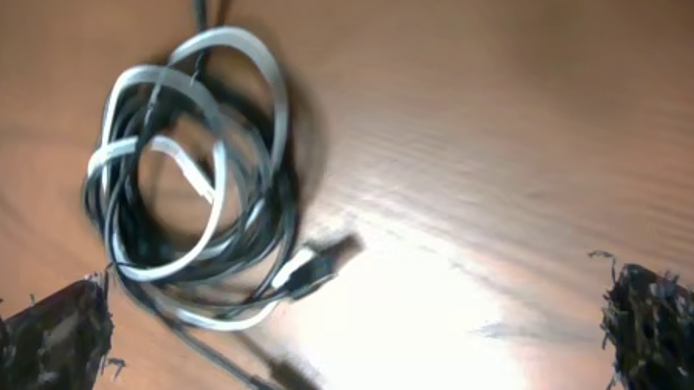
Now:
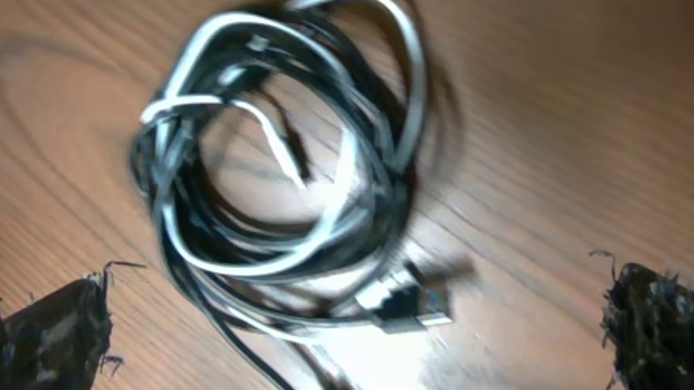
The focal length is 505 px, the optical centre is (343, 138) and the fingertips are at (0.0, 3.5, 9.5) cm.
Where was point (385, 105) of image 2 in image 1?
[256, 118]
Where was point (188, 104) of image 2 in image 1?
[118, 148]
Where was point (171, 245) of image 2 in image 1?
[118, 264]
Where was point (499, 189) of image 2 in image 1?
[365, 167]
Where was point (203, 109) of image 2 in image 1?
[131, 150]
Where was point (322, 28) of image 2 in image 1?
[201, 66]
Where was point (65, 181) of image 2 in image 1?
[47, 241]
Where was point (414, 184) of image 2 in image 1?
[296, 178]
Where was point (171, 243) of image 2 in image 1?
[118, 263]
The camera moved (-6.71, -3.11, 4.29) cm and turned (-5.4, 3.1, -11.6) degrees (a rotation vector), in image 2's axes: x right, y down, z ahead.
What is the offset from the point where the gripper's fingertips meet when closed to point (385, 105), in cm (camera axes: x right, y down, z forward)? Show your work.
Same point in image 1: (256, 118)
Lens distortion: small
Corrected for the turn = (256, 118) rotated by (5.4, -3.1, 11.6) degrees = (238, 50)
Shift in x = 238 - 385 = -147 px
Pixels from centre = 238 - 343 = -105 px
Depth = (focal length * move right - pixels from centre * move ahead) / shift = (505 * (-6.71) - (-105) * 4.29) / (-147) = (-3388.55 - (-450.45)) / (-147) = -2938.1 / (-147) = 20.0 cm
Right of the camera = (x - centre x) * depth / focal length = (385 - 343) * 20.0 / 505 = 1.7 cm
Down from the camera = (y - centre y) * depth / focal length = (105 - 138) * 20.0 / 505 = -1.3 cm
From the fingertips = (right, down, depth) - fingertips = (1.7, -1.3, 20.0) - (0.0, 3.5, 9.5) = (1.7, -4.8, 10.5) cm
Would the fingertips close on that exact spot? no
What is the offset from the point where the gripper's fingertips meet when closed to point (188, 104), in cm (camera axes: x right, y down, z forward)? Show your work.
Same point in image 1: (118, 148)
Lens distortion: small
Corrected for the turn = (118, 148) rotated by (5.4, -3.1, 11.6) degrees = (90, 50)
Shift in x = 90 - 188 = -98 px
Pixels from centre = 90 - 343 = -253 px
Depth = (focal length * move right - pixels from centre * move ahead) / shift = (505 * (-6.71) - (-253) * 4.29) / (-98) = (-3388.55 - (-1085.37)) / (-98) = -2303.18 / (-98) = 23.5 cm
Right of the camera = (x - centre x) * depth / focal length = (188 - 343) * 23.5 / 505 = -7.2 cm
Down from the camera = (y - centre y) * depth / focal length = (104 - 138) * 23.5 / 505 = -1.6 cm
From the fingertips = (right, down, depth) - fingertips = (-7.2, -1.6, 23.5) - (0.0, 3.5, 9.5) = (-7.2, -5.1, 14.0) cm
Would the fingertips close on that exact spot? no
